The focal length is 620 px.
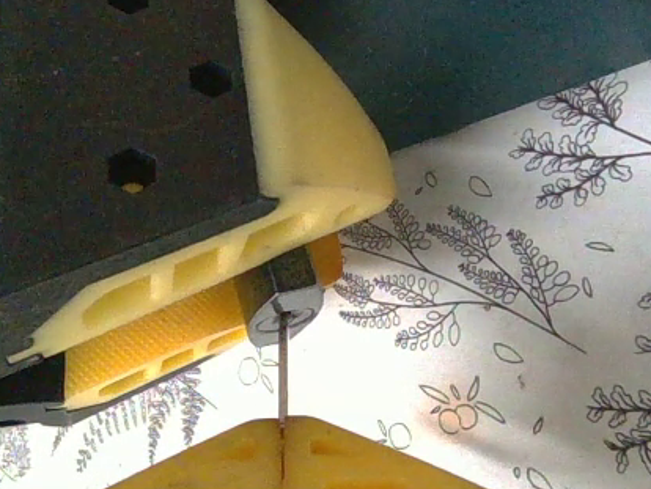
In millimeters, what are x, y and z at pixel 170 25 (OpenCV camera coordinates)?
(-22, -31, 84)

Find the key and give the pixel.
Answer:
[282,387]

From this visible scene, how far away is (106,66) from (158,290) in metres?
0.031

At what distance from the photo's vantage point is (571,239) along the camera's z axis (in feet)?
0.409

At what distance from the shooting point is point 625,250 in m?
0.118

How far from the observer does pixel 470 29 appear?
0.109 metres

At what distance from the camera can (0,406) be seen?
10.1cm

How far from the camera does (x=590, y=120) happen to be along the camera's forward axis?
12.7 centimetres

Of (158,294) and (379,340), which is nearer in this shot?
(158,294)

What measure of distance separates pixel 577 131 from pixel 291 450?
0.089 metres

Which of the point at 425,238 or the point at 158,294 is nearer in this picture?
the point at 158,294

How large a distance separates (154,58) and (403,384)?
93 millimetres

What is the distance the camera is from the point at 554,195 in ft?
0.423

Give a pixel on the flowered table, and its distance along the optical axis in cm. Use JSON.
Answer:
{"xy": [647, 249], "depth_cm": 11.6}

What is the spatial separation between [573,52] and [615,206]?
1.19 inches

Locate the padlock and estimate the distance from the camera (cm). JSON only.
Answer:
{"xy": [288, 305], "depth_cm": 10.7}

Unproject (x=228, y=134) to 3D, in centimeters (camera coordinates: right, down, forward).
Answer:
(-1.3, -1.4, 7.9)

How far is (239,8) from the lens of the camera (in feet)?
0.295

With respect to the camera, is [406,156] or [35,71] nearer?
[35,71]

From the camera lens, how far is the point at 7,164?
68 mm
